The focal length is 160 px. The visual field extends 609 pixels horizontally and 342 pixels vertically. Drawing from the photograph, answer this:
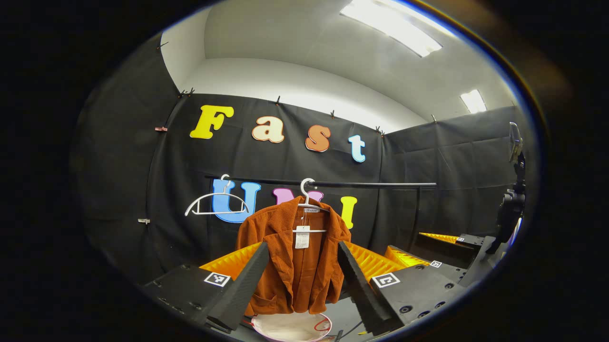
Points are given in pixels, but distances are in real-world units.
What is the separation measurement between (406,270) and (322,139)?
3.823ft

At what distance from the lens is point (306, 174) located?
1.063 m

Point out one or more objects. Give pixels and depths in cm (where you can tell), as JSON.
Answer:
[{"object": "black rail", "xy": [361, 185], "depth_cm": 41.8}, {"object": "round white hamper", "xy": [290, 327]}, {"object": "rust-orange corduroy jacket", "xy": [295, 256]}, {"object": "empty white hanger", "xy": [216, 202]}]

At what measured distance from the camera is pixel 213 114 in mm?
935

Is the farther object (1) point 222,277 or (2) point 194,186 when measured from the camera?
(2) point 194,186

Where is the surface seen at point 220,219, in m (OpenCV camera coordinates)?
(-0.534, 0.333, 0.820)

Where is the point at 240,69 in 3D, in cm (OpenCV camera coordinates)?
(-86.4, -161.4, 145.8)

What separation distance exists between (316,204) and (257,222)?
20.0 centimetres

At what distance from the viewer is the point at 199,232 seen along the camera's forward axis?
75.3cm

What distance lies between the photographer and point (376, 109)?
6.081ft

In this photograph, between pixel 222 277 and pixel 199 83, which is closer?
pixel 222 277

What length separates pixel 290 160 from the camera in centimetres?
105.6

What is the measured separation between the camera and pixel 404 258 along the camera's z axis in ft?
0.298

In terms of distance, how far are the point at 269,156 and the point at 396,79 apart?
7.679 feet

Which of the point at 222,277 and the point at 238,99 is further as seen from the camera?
the point at 238,99

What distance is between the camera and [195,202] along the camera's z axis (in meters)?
0.449

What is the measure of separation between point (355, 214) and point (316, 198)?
34.7 cm

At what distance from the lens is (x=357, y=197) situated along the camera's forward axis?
1.099 metres
